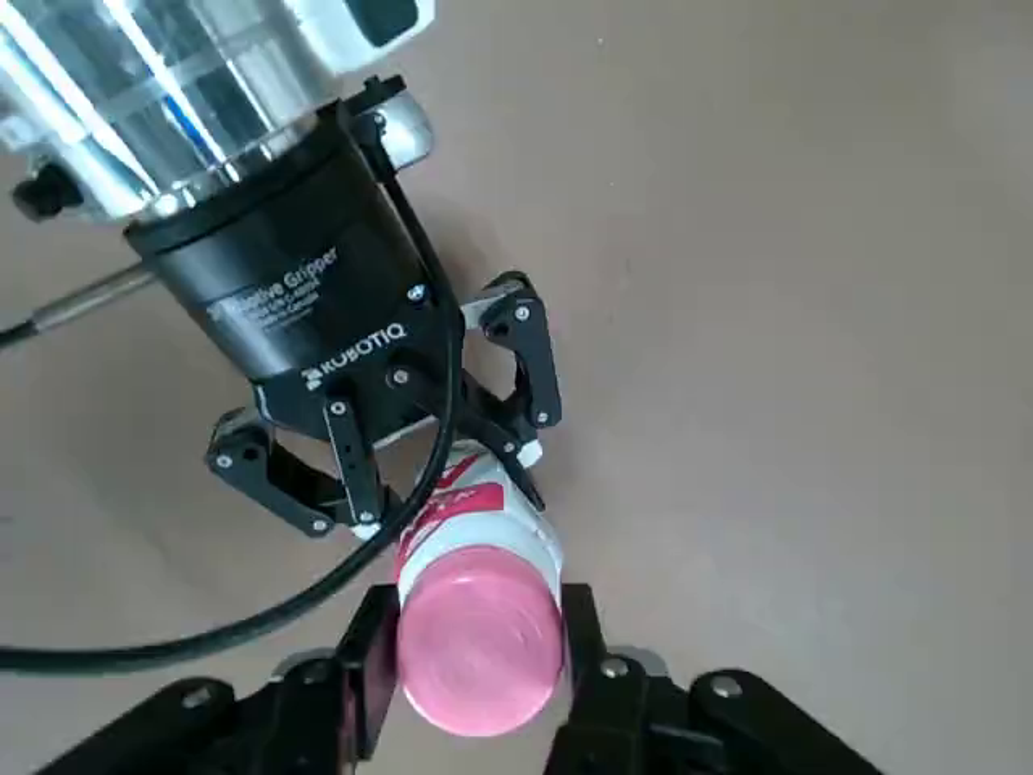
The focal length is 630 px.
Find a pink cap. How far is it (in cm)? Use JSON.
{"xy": [475, 638], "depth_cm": 13.2}
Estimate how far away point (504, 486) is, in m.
0.189
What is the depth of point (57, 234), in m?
0.335
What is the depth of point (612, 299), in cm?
34.2
